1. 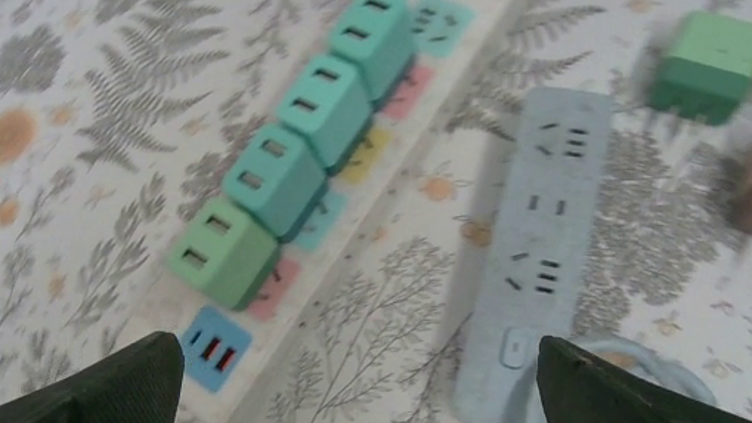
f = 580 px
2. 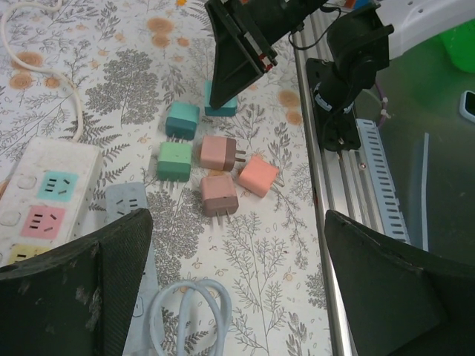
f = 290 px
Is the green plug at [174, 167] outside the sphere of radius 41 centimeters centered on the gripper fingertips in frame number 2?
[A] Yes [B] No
[B]
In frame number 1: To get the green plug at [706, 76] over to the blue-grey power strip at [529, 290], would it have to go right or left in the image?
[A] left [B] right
[A]
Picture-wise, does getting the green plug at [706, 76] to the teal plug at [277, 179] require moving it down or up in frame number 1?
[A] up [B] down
[B]
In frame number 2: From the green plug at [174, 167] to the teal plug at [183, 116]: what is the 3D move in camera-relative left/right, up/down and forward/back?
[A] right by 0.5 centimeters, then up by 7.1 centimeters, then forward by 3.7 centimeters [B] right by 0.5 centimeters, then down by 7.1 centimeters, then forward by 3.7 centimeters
[A]
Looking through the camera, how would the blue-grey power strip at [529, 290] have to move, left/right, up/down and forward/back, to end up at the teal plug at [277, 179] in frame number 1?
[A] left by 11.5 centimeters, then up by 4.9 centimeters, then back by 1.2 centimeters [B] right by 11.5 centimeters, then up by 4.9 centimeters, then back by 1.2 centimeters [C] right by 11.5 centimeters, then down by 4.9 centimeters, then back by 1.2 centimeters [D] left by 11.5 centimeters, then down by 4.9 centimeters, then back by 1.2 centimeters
[A]
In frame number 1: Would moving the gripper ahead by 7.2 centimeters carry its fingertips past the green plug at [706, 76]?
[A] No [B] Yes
[A]
